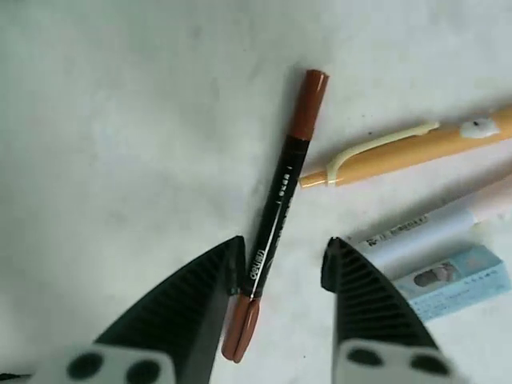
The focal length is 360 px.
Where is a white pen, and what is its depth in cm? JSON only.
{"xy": [434, 227], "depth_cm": 16.5}
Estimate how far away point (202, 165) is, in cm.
15.7
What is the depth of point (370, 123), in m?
0.151
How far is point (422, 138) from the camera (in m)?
0.148
